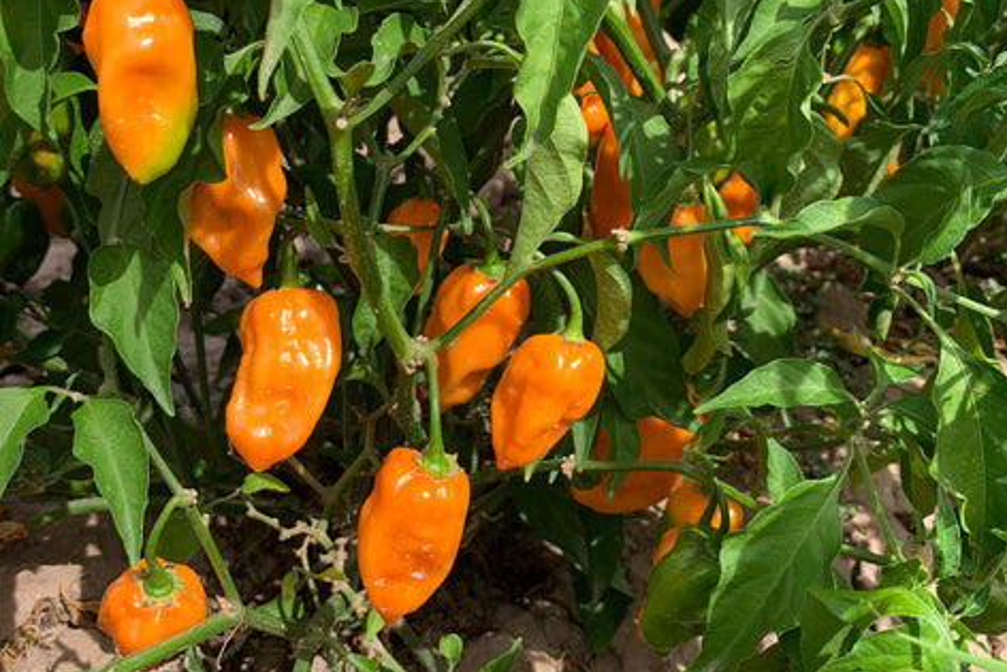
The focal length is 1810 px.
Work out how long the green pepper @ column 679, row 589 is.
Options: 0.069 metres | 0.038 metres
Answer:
0.038 metres
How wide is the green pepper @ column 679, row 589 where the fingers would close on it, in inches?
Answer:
0.7 inches
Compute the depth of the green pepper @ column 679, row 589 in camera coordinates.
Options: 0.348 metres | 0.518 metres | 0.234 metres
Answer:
0.518 metres
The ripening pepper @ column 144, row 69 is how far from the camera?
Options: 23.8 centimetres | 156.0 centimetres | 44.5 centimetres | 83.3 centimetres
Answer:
44.5 centimetres
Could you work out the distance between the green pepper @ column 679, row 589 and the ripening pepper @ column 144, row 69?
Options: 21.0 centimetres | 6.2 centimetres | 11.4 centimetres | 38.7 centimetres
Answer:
21.0 centimetres
